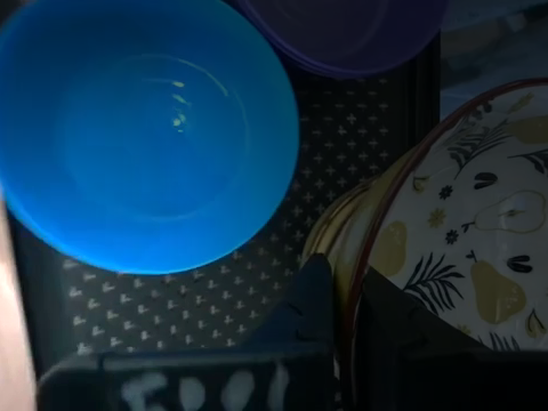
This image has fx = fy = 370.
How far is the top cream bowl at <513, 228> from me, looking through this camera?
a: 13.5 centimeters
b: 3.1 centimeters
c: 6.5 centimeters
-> a
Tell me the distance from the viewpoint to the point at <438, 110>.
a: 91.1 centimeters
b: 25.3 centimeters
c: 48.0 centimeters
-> b
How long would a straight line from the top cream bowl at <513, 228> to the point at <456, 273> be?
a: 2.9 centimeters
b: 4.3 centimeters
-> a
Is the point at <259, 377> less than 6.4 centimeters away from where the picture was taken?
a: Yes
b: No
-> a
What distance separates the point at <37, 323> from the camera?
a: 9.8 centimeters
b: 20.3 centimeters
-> b
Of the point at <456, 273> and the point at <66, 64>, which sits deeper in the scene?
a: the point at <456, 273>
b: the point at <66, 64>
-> b
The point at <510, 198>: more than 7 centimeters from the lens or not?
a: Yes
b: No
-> a
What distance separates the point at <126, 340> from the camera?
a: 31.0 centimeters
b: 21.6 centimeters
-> b
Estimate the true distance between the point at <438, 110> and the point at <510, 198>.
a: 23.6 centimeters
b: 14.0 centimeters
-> b
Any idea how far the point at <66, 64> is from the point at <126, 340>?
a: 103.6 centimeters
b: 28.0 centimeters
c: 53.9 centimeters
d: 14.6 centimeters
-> d
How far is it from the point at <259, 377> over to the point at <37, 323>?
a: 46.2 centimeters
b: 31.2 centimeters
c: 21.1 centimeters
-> c
